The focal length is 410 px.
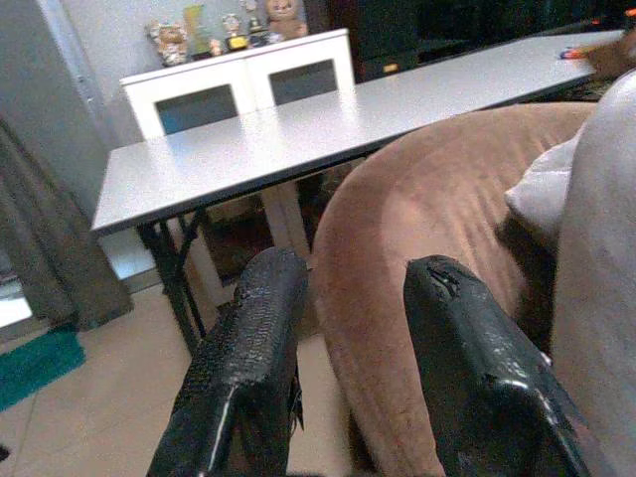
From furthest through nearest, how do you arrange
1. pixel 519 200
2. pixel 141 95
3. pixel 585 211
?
1. pixel 141 95
2. pixel 519 200
3. pixel 585 211

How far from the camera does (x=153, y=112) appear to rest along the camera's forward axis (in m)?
1.105

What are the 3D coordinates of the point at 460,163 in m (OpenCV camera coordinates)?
(0.212, -0.115, 0.624)

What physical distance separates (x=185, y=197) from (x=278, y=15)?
1007 millimetres

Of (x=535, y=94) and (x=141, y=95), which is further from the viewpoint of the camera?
(x=141, y=95)

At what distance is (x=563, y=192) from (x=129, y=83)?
102.6 cm

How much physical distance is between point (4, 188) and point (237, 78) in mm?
764

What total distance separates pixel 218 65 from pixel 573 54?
928 mm

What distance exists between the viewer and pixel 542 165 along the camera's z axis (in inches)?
23.36

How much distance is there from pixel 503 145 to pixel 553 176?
0.365 feet

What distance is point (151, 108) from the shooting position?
1.097 m

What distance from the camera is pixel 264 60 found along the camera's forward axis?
118.4cm

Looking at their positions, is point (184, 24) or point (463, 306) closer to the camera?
point (463, 306)

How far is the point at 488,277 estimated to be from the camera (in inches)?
23.13

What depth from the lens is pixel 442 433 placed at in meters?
0.071

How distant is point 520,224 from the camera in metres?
0.557

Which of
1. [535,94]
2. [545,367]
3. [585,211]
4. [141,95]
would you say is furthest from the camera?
[141,95]

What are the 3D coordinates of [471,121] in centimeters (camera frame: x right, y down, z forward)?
(25.2, -19.7, 68.6)

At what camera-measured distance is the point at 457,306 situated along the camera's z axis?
0.073 metres

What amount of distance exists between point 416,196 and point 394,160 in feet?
0.261

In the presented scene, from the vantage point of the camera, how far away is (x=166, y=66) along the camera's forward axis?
1.312 metres

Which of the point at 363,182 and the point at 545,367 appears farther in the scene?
the point at 363,182

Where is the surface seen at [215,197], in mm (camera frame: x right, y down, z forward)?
(-169, -64, 640)
